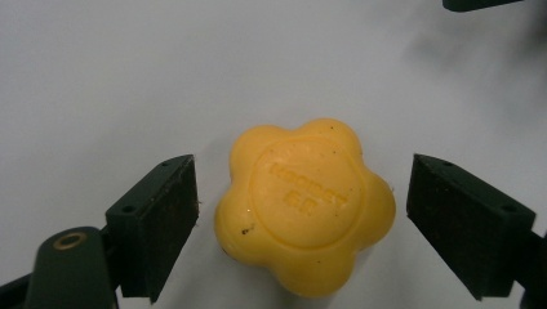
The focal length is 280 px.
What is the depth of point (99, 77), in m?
0.149
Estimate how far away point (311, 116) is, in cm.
14.4
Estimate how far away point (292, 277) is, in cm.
8.9
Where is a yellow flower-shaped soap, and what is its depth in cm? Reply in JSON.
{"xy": [306, 207], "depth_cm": 9.2}
